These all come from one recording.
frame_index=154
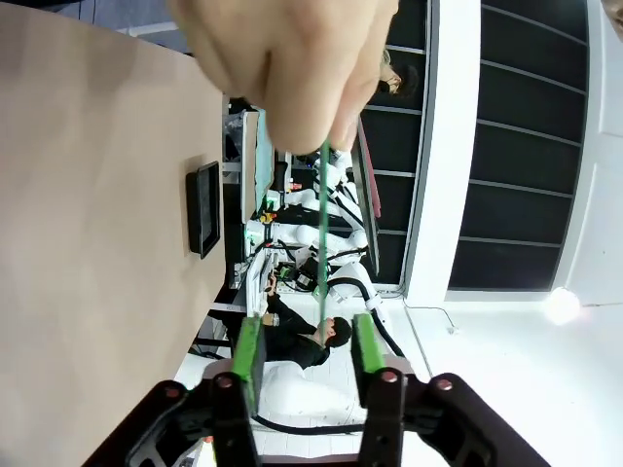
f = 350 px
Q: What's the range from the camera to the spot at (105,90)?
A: Its depth is about 33.9 cm.
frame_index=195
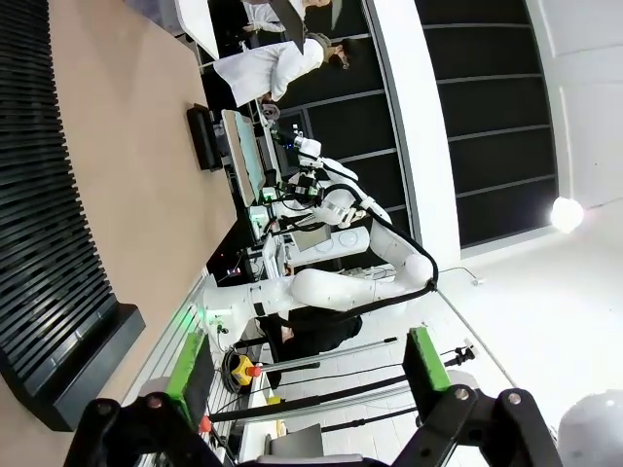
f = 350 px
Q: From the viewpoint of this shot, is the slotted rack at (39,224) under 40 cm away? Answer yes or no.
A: Yes.
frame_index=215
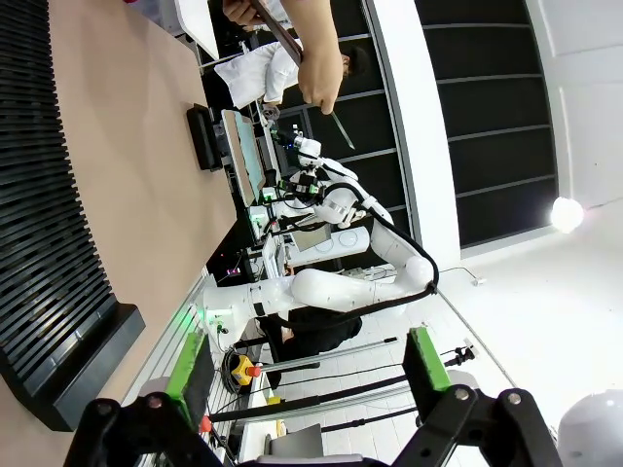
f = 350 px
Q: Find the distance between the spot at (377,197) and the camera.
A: Close to 523.3 cm.
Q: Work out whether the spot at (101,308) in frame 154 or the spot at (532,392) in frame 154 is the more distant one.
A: The spot at (532,392) in frame 154 lies farther out.
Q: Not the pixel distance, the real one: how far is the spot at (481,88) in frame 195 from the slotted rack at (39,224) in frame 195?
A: Around 571.8 cm.
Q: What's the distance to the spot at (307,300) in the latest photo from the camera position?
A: Maybe 101.4 cm.
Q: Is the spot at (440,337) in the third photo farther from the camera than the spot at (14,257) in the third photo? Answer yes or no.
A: Yes.
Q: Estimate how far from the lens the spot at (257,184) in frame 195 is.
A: The camera is 264.8 cm from the spot at (257,184) in frame 195.
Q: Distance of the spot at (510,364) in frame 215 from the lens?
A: I'd say 308.7 cm.
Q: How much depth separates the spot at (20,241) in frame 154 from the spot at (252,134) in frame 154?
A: 166.5 cm, approximately.
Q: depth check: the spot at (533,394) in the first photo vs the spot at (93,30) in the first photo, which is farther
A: the spot at (533,394) in the first photo
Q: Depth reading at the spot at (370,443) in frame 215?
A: 275.5 cm, roughly.
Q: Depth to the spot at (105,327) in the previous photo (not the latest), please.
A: 30.1 cm or so.
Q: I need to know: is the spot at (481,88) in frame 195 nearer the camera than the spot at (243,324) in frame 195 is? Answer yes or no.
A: No.
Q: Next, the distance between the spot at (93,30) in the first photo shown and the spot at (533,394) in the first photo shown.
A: Approximately 468.8 cm.
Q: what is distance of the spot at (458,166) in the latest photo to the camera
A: Around 503.5 cm.
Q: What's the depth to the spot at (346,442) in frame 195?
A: I'd estimate 282.9 cm.
